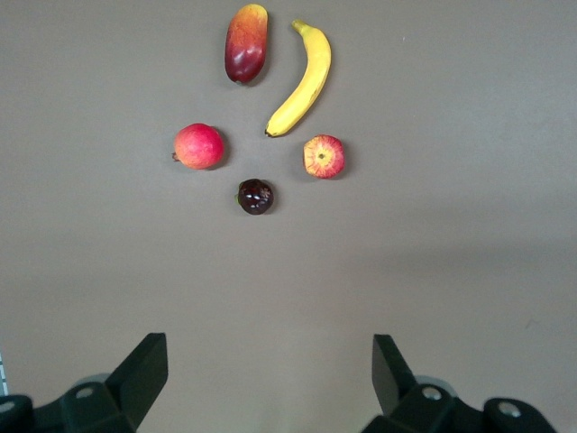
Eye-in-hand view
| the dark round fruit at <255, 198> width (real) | 6.0 centimetres |
